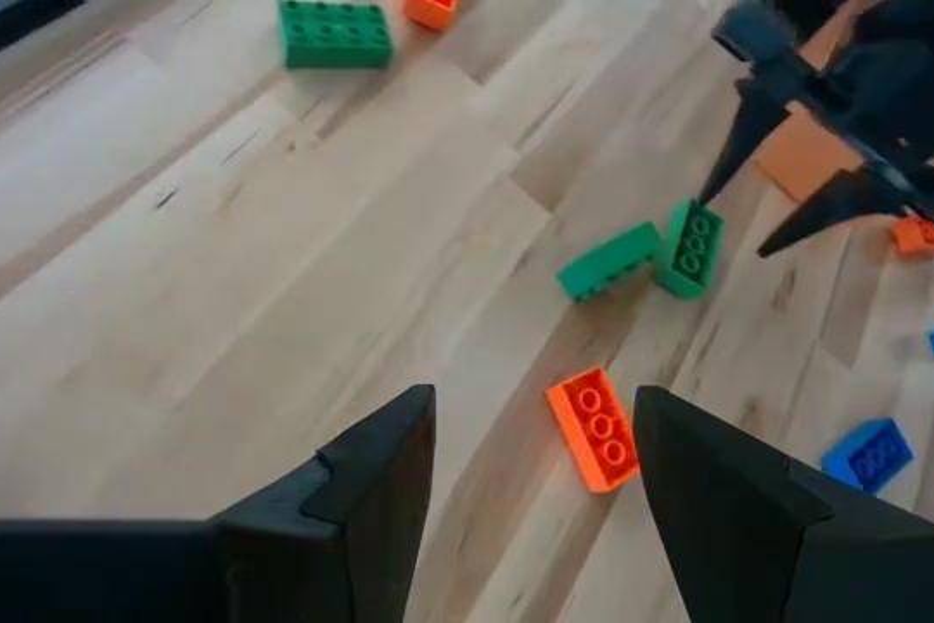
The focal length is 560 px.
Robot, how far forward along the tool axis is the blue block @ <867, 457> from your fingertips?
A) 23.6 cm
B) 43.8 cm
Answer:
A
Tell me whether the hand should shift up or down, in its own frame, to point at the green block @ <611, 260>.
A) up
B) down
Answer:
B
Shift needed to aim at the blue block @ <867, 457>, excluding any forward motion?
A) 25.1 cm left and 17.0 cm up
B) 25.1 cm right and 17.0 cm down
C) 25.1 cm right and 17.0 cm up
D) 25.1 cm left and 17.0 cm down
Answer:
B
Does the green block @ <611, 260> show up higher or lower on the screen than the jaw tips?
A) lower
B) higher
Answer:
B
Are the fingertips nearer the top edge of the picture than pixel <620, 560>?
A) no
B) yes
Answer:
B
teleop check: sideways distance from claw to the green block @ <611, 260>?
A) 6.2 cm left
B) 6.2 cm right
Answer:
B
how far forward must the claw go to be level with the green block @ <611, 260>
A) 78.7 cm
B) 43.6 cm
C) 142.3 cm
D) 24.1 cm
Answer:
D
